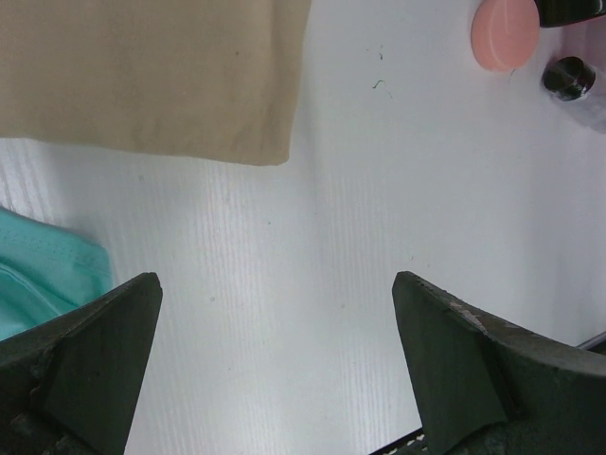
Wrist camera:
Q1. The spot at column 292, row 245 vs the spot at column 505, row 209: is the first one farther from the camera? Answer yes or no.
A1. No.

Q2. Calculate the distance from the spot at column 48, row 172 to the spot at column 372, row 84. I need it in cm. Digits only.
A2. 20.3

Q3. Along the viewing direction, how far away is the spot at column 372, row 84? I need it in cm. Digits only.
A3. 27.7

